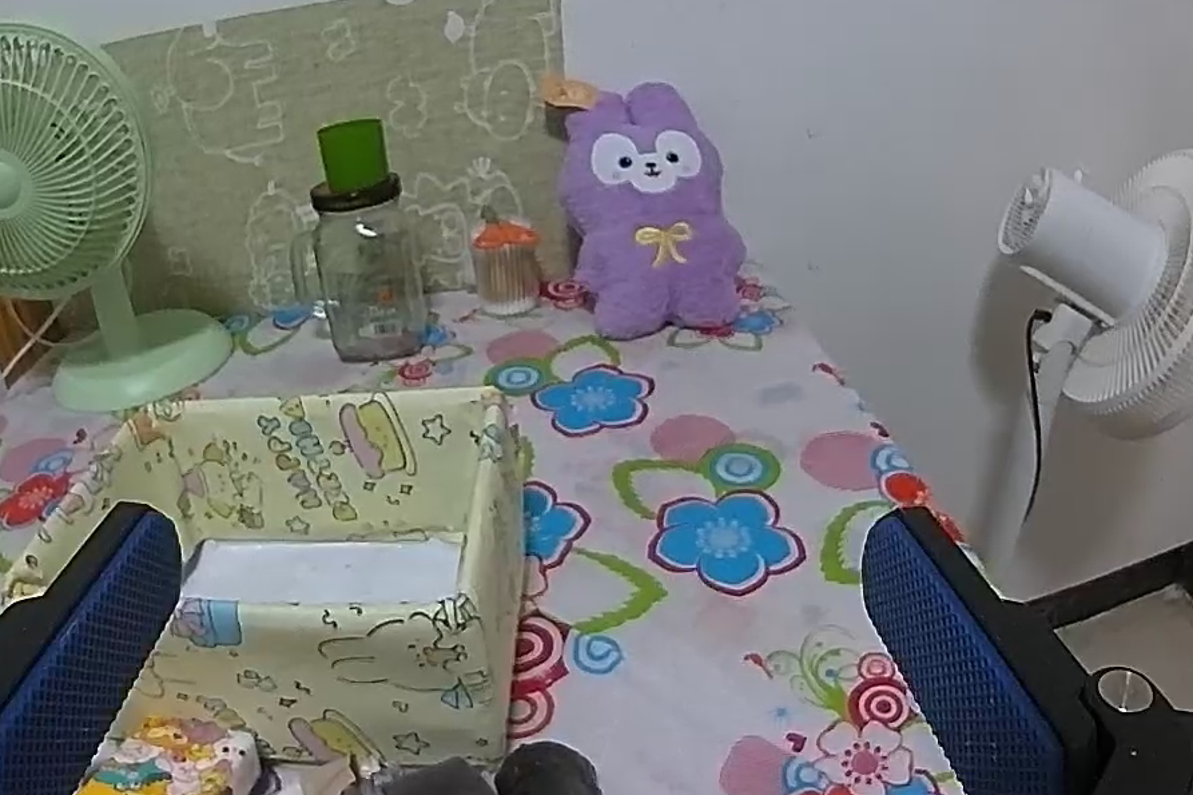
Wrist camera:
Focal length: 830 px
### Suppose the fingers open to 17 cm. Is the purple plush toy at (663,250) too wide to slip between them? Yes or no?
No.

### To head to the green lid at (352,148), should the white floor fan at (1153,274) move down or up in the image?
Up.

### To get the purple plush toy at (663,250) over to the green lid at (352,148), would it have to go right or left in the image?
Left.

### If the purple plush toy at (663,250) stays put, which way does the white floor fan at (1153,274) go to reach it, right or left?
Left.

